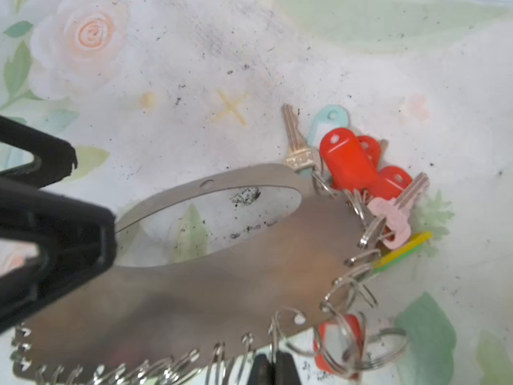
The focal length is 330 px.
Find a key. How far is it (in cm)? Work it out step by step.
Position in the image: (303, 156)
Edges: (292, 107), (302, 169)
Apparent size = √((302 − 292)² + (169 − 107)²) = 63 px
Physical size ≈ 4.0 cm
Distance from the camera = focal length × physical size / apparent size = 330 × 4.0 / 63 = 21.0 cm
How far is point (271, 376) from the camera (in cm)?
7.8
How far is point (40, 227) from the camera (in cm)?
6.8
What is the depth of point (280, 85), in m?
0.219
